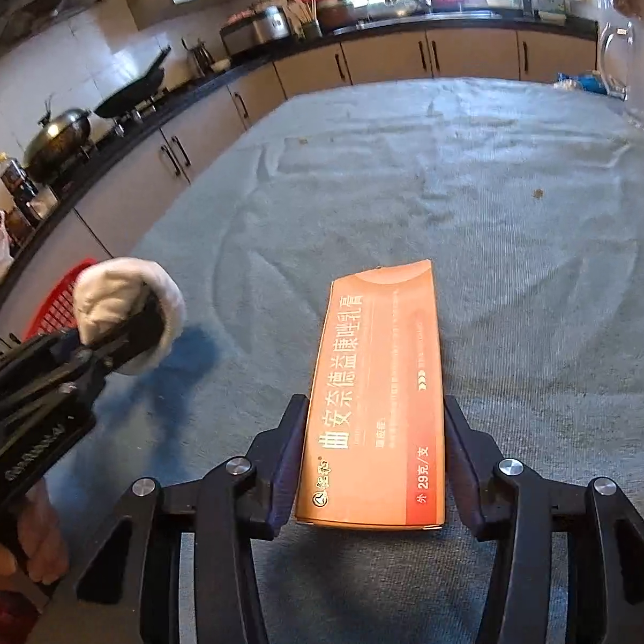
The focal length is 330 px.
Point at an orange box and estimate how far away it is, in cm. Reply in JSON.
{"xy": [375, 434], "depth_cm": 9.9}
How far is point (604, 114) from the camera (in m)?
0.289
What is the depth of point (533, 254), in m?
0.175
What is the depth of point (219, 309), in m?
0.199
